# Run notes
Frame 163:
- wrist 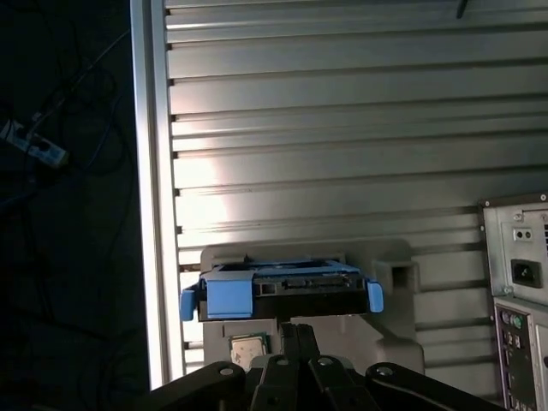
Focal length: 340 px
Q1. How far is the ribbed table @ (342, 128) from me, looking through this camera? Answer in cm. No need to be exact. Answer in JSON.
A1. {"value_cm": 36}

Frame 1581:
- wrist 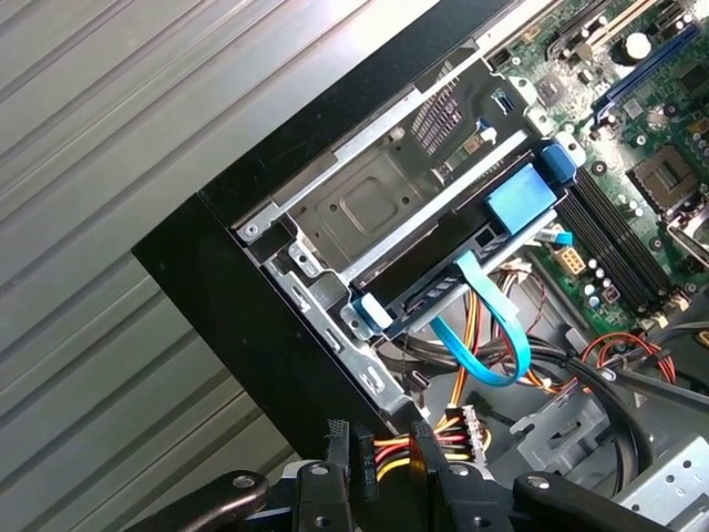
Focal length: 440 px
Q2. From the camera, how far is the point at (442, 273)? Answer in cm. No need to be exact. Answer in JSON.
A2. {"value_cm": 20}

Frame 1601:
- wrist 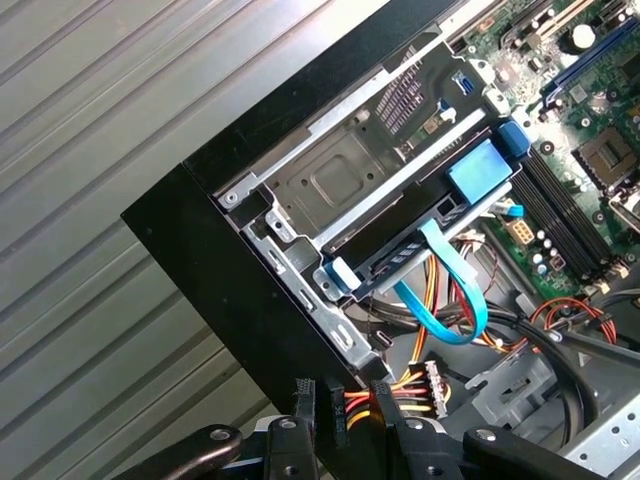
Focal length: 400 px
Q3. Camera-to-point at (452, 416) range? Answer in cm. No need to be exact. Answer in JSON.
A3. {"value_cm": 33}

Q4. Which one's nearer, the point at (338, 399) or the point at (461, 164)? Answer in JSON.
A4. {"value": "point at (338, 399)"}

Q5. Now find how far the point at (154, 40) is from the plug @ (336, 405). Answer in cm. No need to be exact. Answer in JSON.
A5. {"value_cm": 34}

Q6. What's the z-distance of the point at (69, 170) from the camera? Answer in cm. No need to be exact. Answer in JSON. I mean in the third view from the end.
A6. {"value_cm": 116}

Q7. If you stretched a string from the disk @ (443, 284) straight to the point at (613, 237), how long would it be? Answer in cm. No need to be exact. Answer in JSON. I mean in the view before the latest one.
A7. {"value_cm": 22}

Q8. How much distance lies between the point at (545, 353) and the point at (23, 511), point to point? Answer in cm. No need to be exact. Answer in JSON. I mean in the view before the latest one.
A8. {"value_cm": 42}

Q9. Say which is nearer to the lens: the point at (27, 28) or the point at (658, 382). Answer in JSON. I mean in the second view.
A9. {"value": "point at (658, 382)"}

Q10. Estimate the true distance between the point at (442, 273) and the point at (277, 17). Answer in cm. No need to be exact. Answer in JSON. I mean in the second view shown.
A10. {"value_cm": 28}

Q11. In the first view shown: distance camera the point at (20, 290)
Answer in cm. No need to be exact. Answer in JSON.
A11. {"value_cm": 113}

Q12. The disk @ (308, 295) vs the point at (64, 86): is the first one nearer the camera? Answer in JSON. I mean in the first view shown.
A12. {"value": true}

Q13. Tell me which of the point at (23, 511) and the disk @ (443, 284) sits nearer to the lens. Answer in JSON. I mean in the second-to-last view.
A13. {"value": "disk @ (443, 284)"}

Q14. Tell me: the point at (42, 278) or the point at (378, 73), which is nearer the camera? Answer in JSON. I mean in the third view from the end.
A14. {"value": "point at (378, 73)"}

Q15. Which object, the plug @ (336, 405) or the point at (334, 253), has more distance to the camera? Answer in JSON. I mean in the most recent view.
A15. {"value": "point at (334, 253)"}

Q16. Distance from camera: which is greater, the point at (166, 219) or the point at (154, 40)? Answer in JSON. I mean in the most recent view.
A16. {"value": "point at (154, 40)"}

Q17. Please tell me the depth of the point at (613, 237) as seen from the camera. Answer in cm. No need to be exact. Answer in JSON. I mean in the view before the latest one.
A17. {"value_cm": 34}

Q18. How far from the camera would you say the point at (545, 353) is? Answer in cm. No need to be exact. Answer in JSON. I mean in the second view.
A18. {"value_cm": 31}

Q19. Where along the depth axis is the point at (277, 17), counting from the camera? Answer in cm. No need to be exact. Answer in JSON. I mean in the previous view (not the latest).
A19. {"value_cm": 35}

